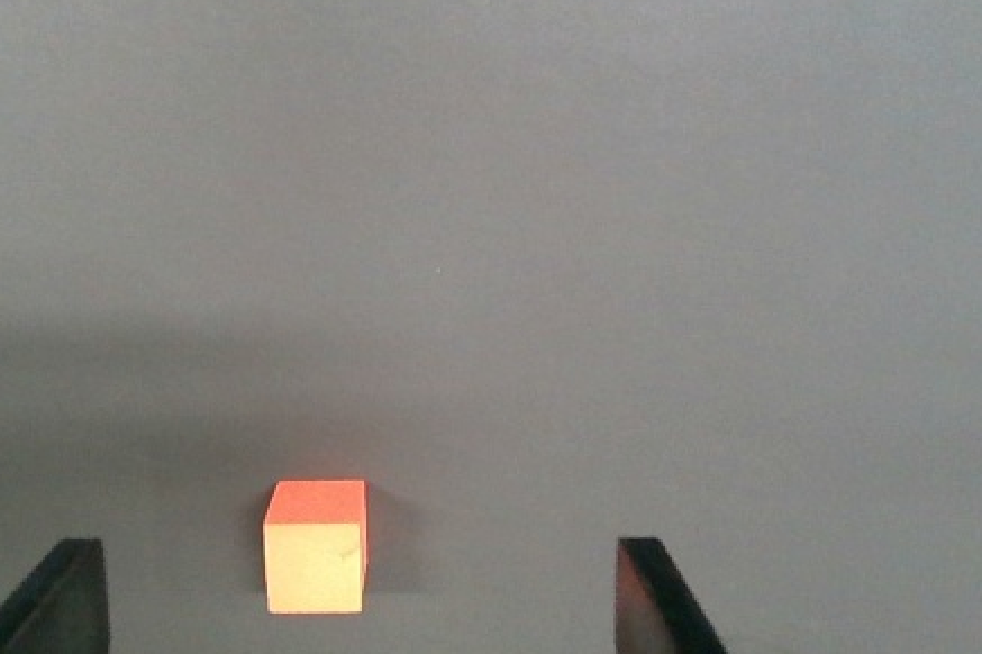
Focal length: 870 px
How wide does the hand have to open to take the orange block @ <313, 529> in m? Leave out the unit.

0.063

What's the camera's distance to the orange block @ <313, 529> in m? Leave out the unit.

0.543

